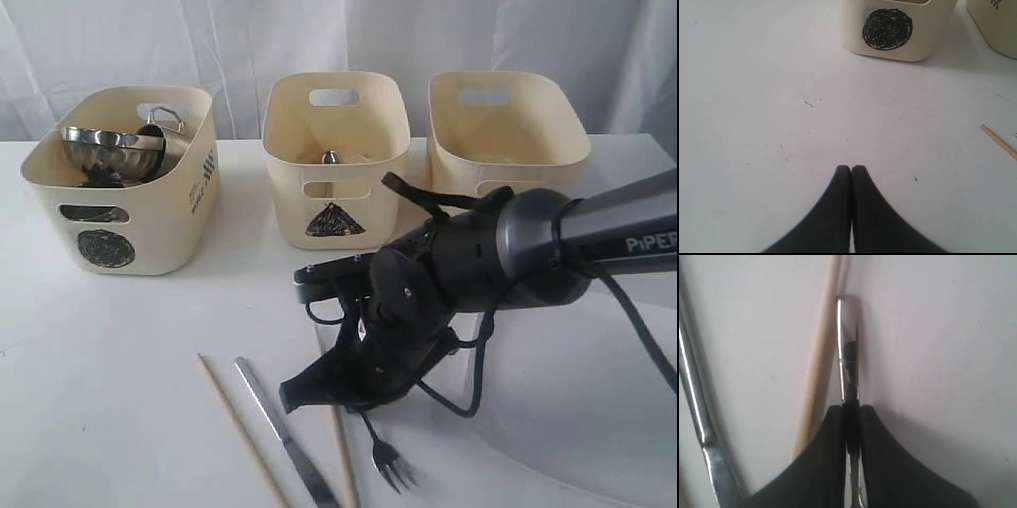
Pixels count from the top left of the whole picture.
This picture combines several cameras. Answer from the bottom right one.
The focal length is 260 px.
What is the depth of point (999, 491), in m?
0.13
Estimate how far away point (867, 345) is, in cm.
13.0
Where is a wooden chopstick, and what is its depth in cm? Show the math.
Pixel: (819, 360)
Opposite edges: (812, 356), (833, 360)
Span in pixels = sqrt((833 - 812)**2 + (360 - 356)**2) = 21 px
Real span ~ 1.1 cm
Distance = focal length * real span / span in pixels = 260 * 1.1 / 21 = 13.6 cm
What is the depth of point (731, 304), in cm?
13.5
